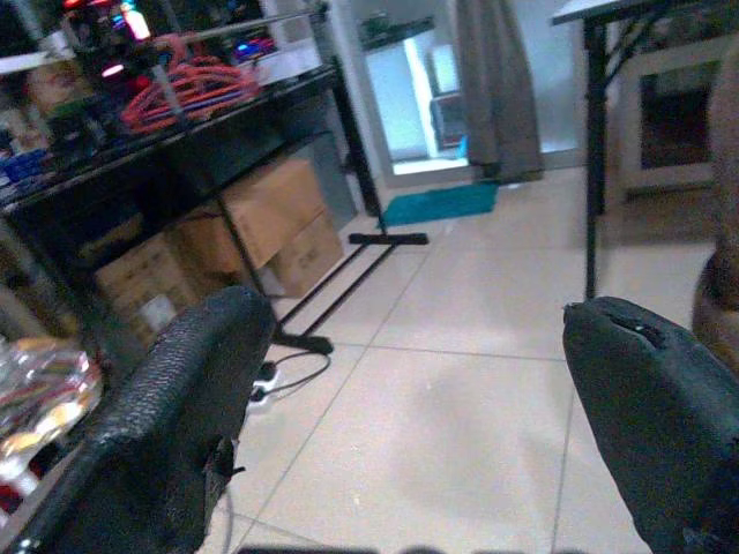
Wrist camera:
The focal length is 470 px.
Along the optical axis, the spot at pixel (314, 470) lies beyond the spot at pixel (637, 365) by 0.932 m.
Comparing the spot at pixel (510, 480) and the spot at pixel (38, 451), the smaller distance from the camera belongs to the spot at pixel (510, 480).
From the lens, the spot at pixel (296, 489) is about 0.980 m away.
The straight-line distance between the spot at pixel (594, 274) and the spot at pixel (314, 470) is 0.784 m.
